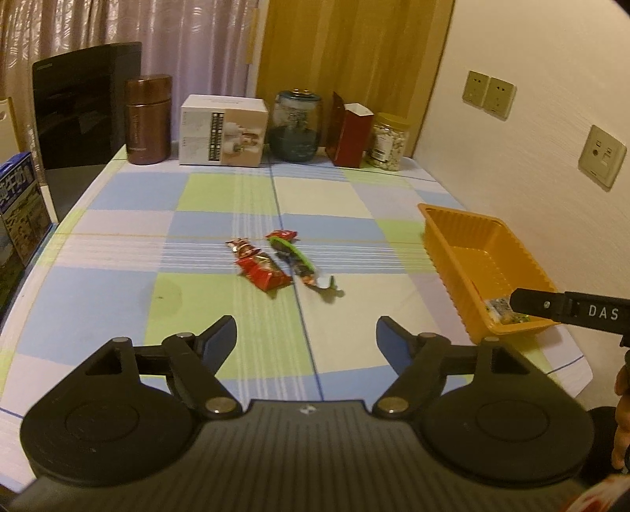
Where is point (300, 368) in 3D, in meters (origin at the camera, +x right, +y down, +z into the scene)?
(-0.006, 0.118, 0.277)

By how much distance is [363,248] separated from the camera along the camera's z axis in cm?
45.5

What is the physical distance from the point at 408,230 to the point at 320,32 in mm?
525

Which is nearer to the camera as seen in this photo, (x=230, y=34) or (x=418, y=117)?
(x=418, y=117)

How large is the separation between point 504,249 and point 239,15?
145.8 centimetres

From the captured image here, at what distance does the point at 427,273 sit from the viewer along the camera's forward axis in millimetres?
427

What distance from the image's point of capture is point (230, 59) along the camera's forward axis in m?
1.215

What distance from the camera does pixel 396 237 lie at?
49.5cm

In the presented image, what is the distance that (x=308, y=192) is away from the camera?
57.0cm

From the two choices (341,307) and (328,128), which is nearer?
(341,307)

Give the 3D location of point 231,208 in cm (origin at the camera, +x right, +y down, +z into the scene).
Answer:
(-12.5, -6.8, 48.2)

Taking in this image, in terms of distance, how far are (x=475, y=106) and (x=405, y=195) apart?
30.6cm

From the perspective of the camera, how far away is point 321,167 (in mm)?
670

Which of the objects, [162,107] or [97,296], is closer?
[97,296]

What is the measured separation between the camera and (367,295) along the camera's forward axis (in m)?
0.373

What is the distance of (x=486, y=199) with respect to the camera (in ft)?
1.910

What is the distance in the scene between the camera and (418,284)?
0.404 meters

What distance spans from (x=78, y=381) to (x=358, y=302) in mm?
333

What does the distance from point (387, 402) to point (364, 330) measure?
0.276 metres

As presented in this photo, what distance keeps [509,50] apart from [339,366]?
725 mm

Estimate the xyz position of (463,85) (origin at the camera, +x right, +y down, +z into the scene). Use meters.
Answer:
(0.411, -0.429, 0.601)

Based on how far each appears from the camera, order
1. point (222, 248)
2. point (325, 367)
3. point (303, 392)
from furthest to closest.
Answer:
point (222, 248) → point (325, 367) → point (303, 392)

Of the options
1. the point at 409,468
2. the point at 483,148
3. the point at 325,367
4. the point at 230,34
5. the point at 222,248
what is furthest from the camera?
the point at 230,34
